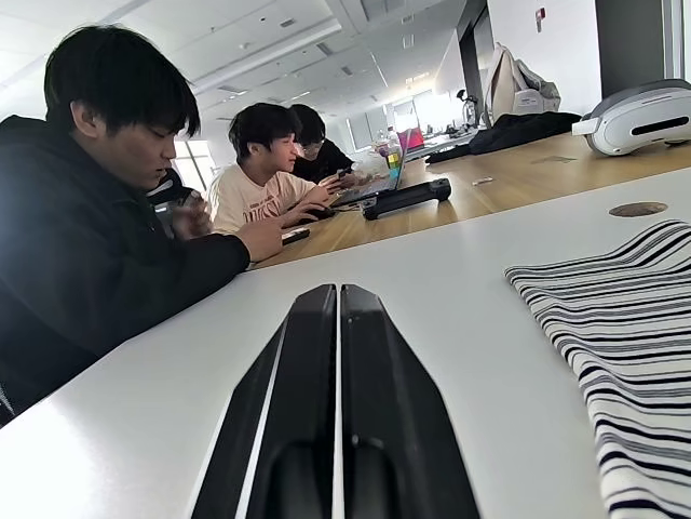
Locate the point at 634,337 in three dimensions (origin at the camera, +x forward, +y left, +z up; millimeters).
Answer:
(196, -171, -36)

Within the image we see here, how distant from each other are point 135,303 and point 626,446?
1.826 feet

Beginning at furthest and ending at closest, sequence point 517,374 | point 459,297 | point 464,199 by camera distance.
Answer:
1. point 464,199
2. point 459,297
3. point 517,374

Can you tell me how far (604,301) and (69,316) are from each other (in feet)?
1.97

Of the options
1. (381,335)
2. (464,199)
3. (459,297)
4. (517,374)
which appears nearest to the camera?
(381,335)

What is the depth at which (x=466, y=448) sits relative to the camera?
167 millimetres

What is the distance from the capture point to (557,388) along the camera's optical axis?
0.599 ft

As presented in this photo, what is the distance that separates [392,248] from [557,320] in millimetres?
297

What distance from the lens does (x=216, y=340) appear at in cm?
38.6

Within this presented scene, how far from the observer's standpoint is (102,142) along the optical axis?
1.730 feet

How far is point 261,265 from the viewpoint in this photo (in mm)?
664

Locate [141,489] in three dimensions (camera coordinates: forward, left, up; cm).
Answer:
(20.9, 13.2, -13.6)

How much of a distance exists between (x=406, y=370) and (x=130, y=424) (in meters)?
0.31

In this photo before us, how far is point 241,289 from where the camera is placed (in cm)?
54.5

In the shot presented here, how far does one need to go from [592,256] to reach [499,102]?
155.6cm

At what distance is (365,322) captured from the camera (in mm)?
71

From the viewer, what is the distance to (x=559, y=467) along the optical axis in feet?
0.48

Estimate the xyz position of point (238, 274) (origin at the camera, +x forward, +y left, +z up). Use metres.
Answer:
(0.630, 0.213, 0.007)

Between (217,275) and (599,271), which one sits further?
(217,275)

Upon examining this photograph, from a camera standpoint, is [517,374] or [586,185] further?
[586,185]

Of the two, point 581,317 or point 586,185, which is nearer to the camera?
point 581,317

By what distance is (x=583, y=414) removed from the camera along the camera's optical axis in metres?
0.17

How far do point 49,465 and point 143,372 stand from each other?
0.385 feet
